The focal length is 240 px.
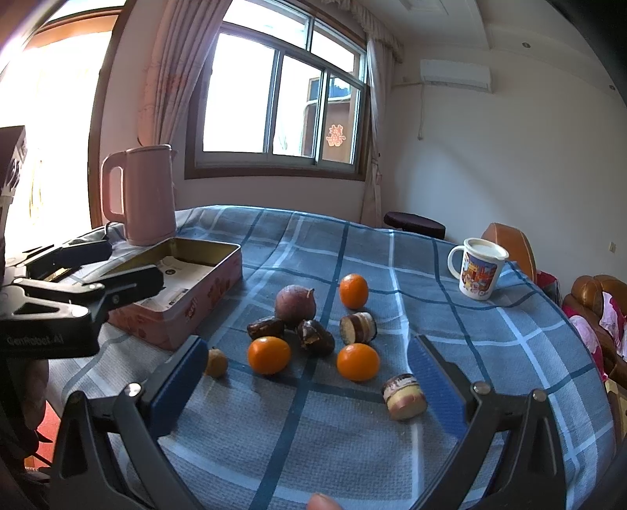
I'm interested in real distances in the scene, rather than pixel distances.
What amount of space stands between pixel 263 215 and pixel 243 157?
108.3cm

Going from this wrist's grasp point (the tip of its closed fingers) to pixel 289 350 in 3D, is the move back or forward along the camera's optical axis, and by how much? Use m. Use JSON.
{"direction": "forward", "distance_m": 0.084}

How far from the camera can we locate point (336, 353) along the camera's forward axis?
9.46 inches

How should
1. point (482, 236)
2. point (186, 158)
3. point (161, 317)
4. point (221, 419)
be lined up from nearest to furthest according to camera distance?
point (221, 419) < point (161, 317) < point (186, 158) < point (482, 236)

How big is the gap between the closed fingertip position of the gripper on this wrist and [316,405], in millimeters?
92

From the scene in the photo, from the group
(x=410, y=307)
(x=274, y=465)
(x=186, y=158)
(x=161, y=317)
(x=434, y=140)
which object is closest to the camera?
(x=274, y=465)

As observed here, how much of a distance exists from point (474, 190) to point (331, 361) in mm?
2510

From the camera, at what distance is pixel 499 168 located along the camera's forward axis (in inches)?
63.62

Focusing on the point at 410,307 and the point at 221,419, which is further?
the point at 410,307

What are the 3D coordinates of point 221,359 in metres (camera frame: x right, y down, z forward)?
(-0.074, 0.080, 0.191)

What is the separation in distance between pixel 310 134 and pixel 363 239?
1709mm

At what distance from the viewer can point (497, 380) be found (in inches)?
7.43

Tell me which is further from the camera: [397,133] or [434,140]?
[397,133]

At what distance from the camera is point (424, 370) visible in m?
0.092

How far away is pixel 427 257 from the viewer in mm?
468

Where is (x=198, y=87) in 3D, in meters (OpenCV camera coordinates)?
(-0.590, -0.989, 0.931)

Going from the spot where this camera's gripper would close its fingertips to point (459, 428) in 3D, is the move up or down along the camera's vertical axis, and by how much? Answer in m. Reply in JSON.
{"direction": "down", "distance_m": 0.019}

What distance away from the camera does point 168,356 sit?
0.669ft

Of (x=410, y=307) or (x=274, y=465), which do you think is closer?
(x=274, y=465)

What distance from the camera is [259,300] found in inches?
12.44

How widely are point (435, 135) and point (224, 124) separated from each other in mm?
2087

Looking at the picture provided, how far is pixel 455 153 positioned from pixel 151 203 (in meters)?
2.593

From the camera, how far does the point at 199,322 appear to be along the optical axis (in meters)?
0.257

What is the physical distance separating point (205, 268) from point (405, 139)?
267.1 centimetres

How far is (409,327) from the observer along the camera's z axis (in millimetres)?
278

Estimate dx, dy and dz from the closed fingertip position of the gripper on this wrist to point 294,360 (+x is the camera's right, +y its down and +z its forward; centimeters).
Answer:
(-1.2, 5.4, 9.6)

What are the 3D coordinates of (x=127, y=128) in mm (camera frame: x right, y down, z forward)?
(-859, -677, 763)
